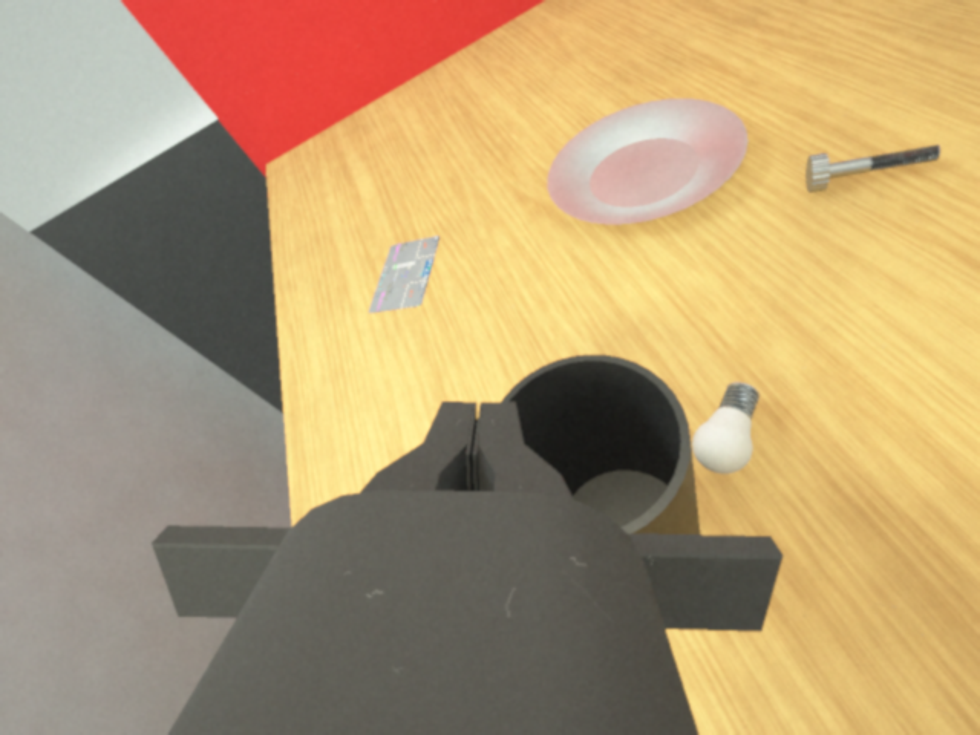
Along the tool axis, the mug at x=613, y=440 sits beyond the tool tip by 3.2 in.
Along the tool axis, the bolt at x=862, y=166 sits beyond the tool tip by 8.8 in.
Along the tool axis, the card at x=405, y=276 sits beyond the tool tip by 12.2 in.
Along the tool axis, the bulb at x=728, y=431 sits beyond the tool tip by 3.3 in.
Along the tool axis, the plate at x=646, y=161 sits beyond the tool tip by 12.7 in.
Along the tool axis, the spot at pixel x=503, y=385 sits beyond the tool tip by 7.0 in.
